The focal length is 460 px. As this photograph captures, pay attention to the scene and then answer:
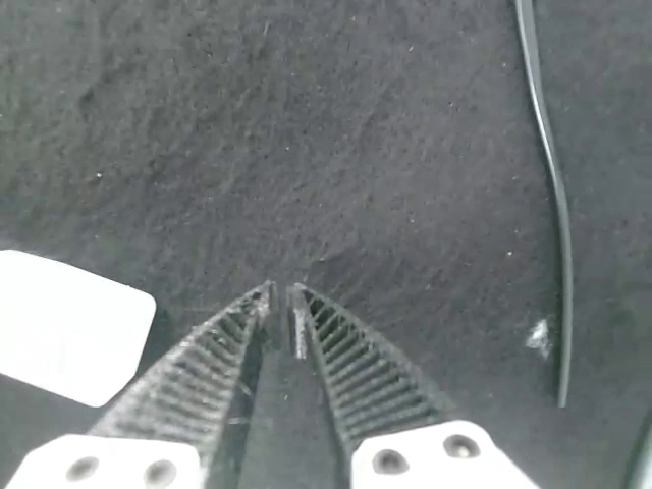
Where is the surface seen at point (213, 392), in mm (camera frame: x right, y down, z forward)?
(-21, 30, 89)

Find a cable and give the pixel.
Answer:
(561,209)

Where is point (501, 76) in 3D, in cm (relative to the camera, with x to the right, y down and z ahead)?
(5.4, -4.8, 13.7)

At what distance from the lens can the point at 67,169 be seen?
0.139 metres

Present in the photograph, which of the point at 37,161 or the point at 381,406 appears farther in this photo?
the point at 37,161

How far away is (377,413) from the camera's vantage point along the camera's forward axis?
0.086 m

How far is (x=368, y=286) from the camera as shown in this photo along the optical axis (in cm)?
14.5

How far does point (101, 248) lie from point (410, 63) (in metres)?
0.108

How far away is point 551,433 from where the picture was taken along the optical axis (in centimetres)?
15.3

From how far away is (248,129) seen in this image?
0.138m

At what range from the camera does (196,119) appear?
0.451 feet

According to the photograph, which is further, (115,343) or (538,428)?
(538,428)

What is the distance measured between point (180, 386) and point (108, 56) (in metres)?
0.099

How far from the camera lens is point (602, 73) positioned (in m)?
0.138

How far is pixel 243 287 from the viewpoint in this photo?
14.5cm

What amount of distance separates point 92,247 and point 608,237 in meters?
0.159

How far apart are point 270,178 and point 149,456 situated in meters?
0.086
